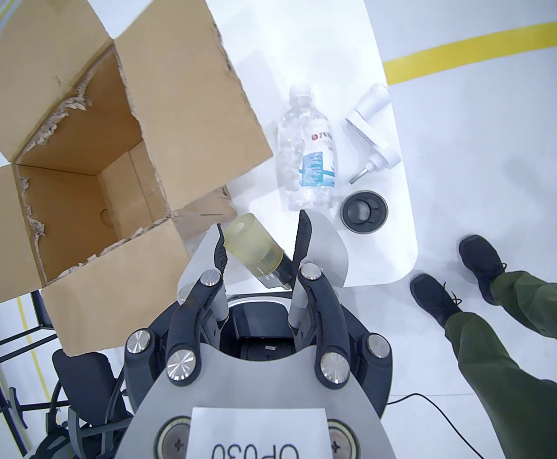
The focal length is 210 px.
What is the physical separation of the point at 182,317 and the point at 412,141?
1004 millimetres

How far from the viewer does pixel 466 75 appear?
71.1cm

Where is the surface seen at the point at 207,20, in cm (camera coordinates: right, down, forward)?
(-5.8, -19.5, 18.6)

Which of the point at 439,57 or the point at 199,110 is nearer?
the point at 199,110

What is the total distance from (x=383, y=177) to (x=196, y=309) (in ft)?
1.006

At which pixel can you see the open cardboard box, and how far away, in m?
(196, 108), 0.199 m

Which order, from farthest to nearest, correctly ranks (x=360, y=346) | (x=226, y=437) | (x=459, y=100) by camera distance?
(x=459, y=100) > (x=360, y=346) > (x=226, y=437)

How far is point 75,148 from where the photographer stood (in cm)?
36.2

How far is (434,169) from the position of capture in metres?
0.771

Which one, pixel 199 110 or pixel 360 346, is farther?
pixel 199 110

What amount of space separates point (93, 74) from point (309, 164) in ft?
0.962

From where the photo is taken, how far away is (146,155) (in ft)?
1.385

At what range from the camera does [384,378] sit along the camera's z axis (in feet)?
0.200

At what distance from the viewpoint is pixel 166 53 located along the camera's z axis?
0.677ft

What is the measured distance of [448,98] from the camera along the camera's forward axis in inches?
29.04

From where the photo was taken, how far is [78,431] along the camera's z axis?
2.153ft

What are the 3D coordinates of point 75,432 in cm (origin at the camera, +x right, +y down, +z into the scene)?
(-67.9, 73.7, 64.7)

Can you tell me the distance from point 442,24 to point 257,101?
1.012 m

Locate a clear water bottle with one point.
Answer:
(309, 161)

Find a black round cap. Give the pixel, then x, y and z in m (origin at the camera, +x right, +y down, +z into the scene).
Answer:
[364,211], at (0.113, -0.015, 0.243)

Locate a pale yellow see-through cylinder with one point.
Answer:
(254, 250)
